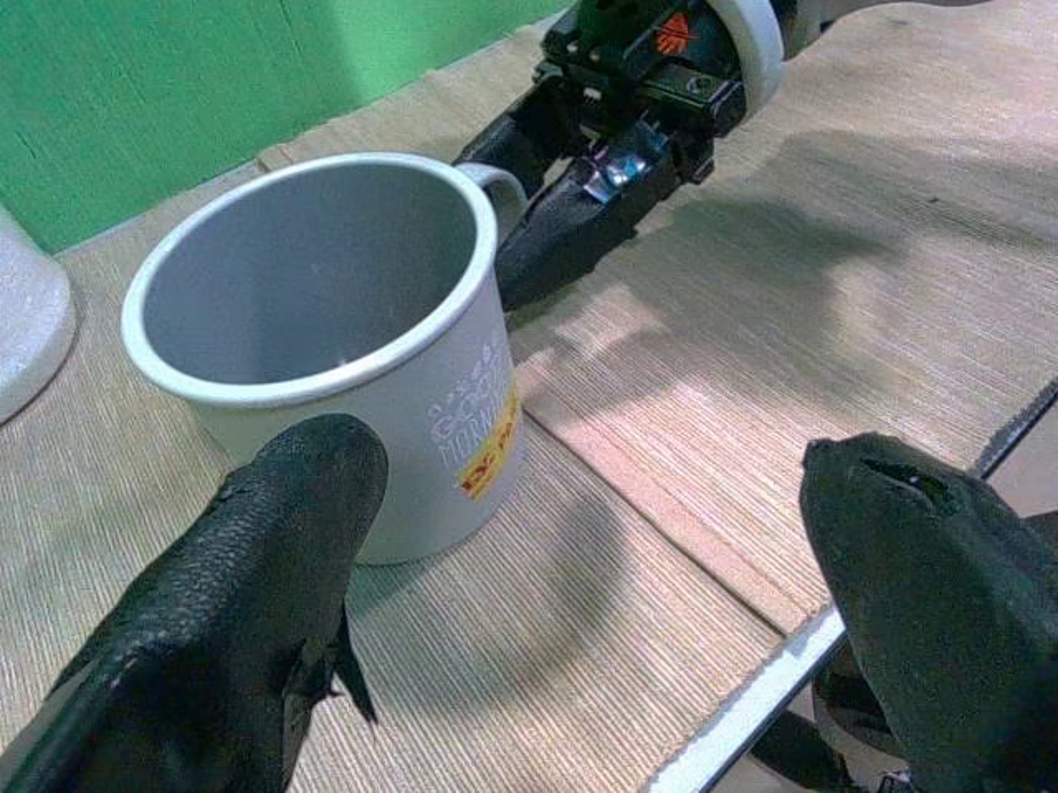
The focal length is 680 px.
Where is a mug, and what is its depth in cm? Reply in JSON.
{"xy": [328, 288], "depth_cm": 18.6}
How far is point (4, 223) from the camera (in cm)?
25.9
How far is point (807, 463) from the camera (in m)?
0.101
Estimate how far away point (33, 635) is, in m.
0.196
